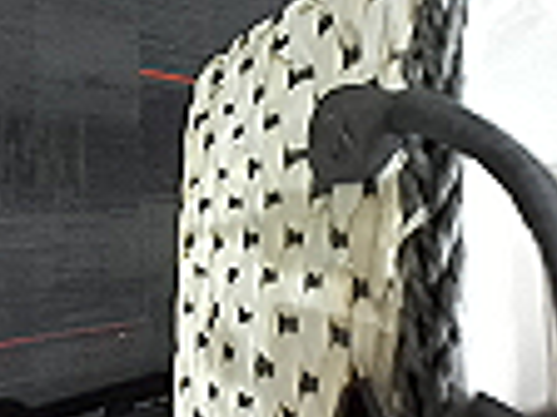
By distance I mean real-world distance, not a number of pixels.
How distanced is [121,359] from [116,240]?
0.668ft

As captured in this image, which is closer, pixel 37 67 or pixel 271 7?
pixel 37 67

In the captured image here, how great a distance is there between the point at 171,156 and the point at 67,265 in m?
0.257

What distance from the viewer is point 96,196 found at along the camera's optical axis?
773 mm

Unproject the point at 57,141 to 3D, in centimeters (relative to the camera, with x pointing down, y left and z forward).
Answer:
(-10.7, 34.8, 74.4)

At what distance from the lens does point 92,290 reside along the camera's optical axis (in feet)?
2.505

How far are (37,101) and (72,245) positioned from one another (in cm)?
23.1

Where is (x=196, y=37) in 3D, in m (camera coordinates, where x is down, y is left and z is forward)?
(-0.335, 0.157, 0.890)

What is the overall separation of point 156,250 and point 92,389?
0.809 ft

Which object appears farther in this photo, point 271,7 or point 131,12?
point 271,7

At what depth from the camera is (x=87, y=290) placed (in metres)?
0.760

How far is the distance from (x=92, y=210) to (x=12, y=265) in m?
0.137

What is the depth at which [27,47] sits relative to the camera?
727mm

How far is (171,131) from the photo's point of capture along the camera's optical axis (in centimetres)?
85.3

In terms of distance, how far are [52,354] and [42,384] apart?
4.5cm

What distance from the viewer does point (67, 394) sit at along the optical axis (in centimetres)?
73.5

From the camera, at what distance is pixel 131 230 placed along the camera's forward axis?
0.804 m

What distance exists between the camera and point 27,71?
0.726 meters

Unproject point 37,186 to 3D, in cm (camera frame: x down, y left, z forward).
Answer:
(-3.4, 36.9, 72.6)

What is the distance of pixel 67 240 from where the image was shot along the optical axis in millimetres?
746

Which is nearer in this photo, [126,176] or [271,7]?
[126,176]
